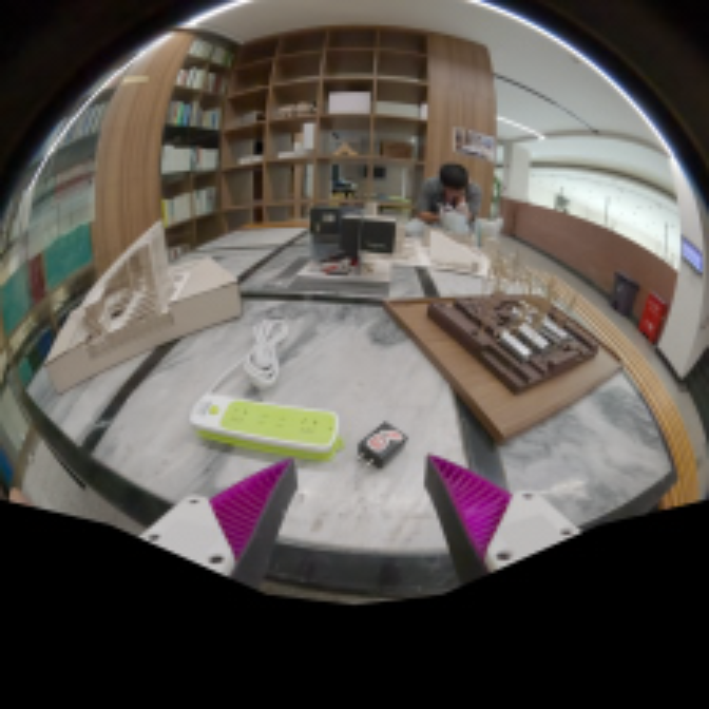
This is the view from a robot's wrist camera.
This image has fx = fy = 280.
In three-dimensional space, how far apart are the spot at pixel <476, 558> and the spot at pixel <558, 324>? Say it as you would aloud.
seventy-two centimetres

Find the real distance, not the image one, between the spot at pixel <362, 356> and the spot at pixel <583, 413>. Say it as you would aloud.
forty-five centimetres

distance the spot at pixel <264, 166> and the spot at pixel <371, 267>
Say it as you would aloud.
two hundred forty-eight centimetres

